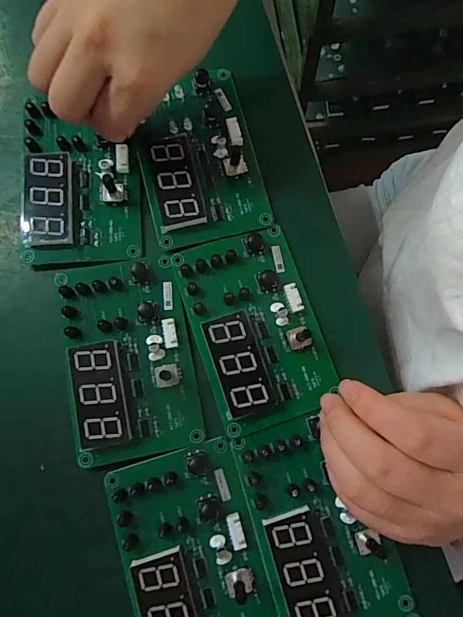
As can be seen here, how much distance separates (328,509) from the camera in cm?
24.7

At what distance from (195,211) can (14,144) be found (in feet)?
0.45

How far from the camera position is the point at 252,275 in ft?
0.89

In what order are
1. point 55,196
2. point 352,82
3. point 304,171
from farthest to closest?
point 352,82, point 304,171, point 55,196

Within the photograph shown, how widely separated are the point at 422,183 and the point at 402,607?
32.1 centimetres

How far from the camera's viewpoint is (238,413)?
0.808 ft

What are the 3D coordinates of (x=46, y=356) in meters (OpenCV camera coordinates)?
(-0.331, 0.086, 0.756)

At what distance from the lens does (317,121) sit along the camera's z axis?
0.79 meters

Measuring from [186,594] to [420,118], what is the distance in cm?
85.2

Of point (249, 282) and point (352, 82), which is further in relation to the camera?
point (352, 82)

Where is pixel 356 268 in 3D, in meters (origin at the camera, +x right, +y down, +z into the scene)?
(0.127, -0.040, 0.426)

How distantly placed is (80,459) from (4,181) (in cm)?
19.1

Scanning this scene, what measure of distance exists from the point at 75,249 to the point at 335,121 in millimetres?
680

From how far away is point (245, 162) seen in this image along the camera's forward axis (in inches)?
11.10

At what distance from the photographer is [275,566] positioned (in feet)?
0.77

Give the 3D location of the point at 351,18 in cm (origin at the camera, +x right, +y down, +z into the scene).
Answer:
(15.7, -38.1, 55.4)

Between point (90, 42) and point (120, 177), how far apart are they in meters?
0.09

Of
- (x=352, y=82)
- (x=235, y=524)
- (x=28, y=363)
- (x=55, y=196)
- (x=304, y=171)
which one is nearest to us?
(x=235, y=524)

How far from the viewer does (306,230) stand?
1.033 feet

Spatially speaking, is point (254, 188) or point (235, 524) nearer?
point (235, 524)

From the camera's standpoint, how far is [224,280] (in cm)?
27.1

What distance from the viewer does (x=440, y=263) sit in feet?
0.72

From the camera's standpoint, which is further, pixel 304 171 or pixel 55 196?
pixel 304 171
